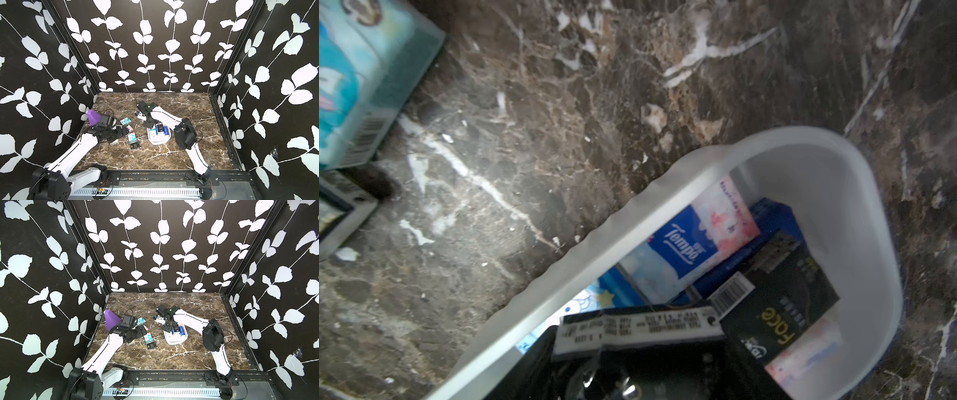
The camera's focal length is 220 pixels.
Input: What distance along the pointing axis separates the jaws from the dark blue pack at <771, 215> (metres)? Answer in JSON.
Output: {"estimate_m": 0.057}
Input: Along the hand's own axes, what displacement gets it to the white-and-pink Tempo pack at <692, 243> (metres)? Answer in JSON. Count left and up and forward as positive.
Output: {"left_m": -0.030, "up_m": 0.019, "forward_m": 0.036}
Input: Would you need to slide right to line up with the dark blue pack at <771, 215>? Answer in JSON.
Output: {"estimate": true}
Input: how do i move the hand so it points straight at the white label strip at <636, 329>, left/right and up/down
In metres, please. Answer in JSON. Positive means left and up.
Output: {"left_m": 0.000, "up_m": 0.013}
